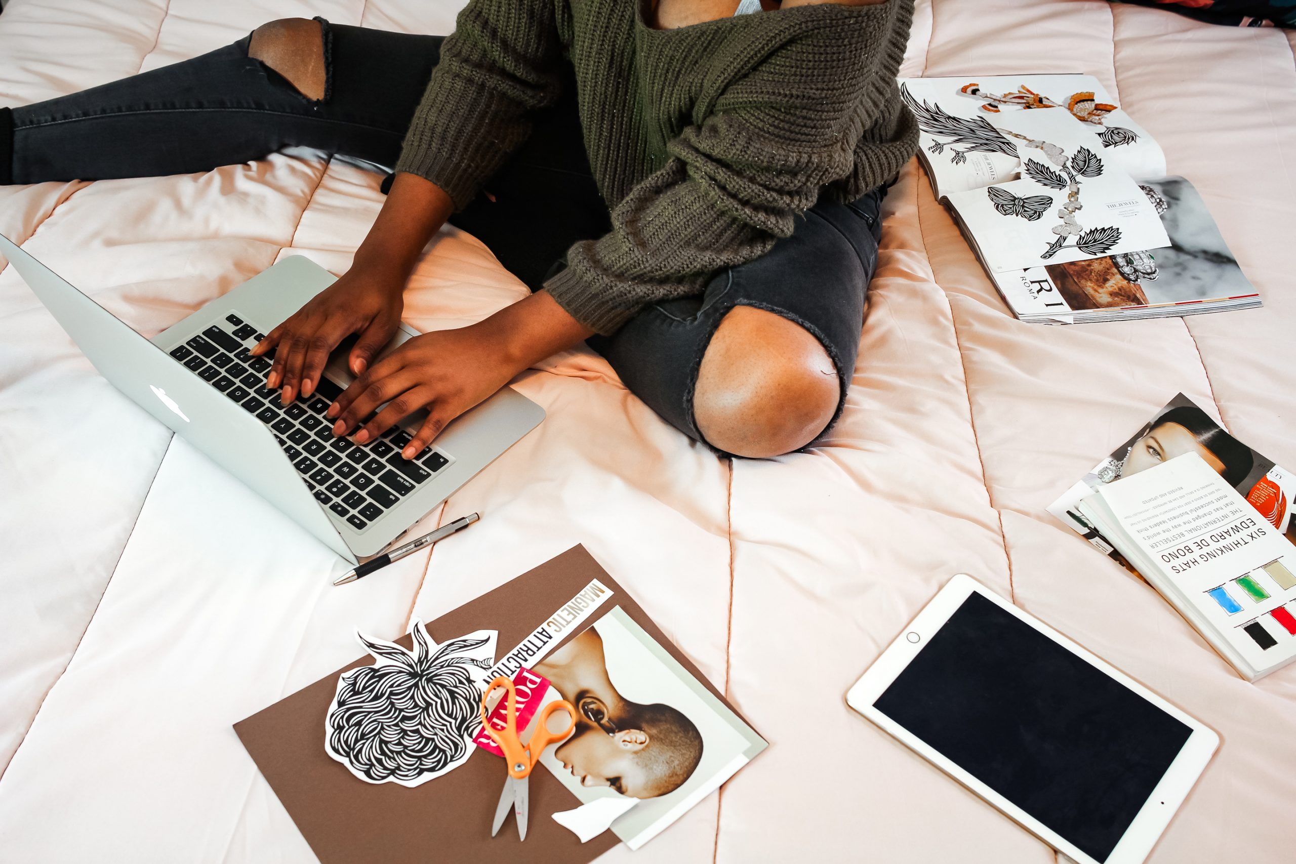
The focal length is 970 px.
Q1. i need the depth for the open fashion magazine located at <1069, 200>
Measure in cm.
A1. 109.0 centimetres

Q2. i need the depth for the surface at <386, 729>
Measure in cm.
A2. 65.2 centimetres

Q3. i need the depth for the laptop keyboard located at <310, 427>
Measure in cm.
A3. 80.3 centimetres

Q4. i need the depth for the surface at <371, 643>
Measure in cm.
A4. 69.1 centimetres

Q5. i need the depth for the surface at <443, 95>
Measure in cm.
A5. 95.9 centimetres

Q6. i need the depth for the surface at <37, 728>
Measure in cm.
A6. 65.4 centimetres

